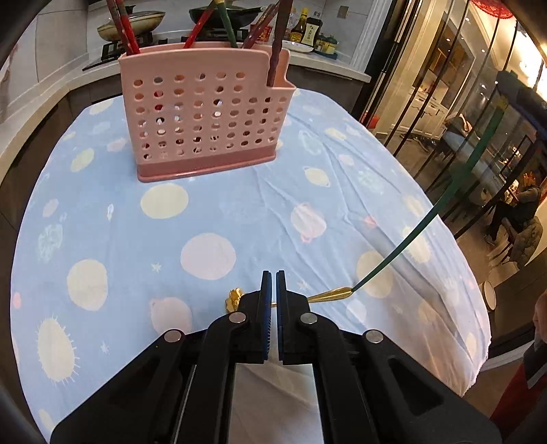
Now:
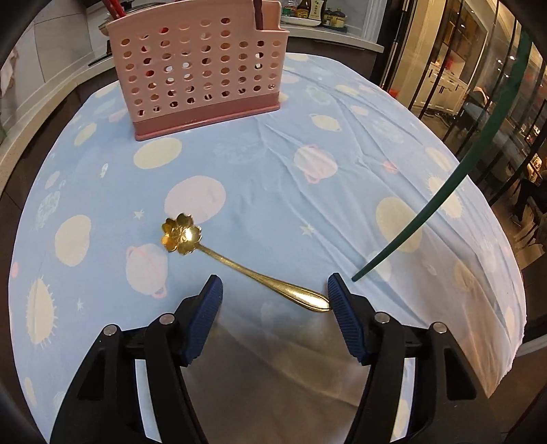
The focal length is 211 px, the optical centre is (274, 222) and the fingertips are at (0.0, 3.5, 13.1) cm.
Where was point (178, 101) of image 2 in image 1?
[185, 150]
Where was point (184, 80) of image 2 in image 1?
[193, 131]
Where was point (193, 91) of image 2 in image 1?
[200, 142]
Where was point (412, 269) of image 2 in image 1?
[383, 311]
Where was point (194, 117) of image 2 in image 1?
[198, 165]
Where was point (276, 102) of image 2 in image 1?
[273, 152]
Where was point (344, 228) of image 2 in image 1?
[331, 282]
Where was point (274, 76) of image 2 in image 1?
[275, 129]
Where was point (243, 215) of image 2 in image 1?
[252, 273]
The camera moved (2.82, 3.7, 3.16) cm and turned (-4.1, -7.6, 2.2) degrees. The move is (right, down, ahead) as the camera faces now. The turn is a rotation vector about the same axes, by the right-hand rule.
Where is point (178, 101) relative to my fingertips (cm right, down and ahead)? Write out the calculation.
In image 1: (185, 150)
Lens distortion: too large to triangulate
Depth ≈ 17.7 cm
Right of the camera ≈ -9.9 cm
Down from the camera ≈ -12.5 cm
From the fingertips = (right, down, depth) − fingertips = (-9.9, -12.5, 17.7) − (0.0, 3.5, 13.1) = (-9.9, -16.0, 4.6) cm
Between the fingers? no
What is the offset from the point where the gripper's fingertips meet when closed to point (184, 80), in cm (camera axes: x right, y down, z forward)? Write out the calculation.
In image 1: (193, 131)
Lens distortion: too large to triangulate
Depth ≈ 16.0 cm
Right of the camera ≈ -8.8 cm
Down from the camera ≈ -14.0 cm
From the fingertips = (right, down, depth) − fingertips = (-8.8, -14.0, 16.0) − (0.0, 3.5, 13.1) = (-8.8, -17.5, 2.9) cm
Between the fingers? no
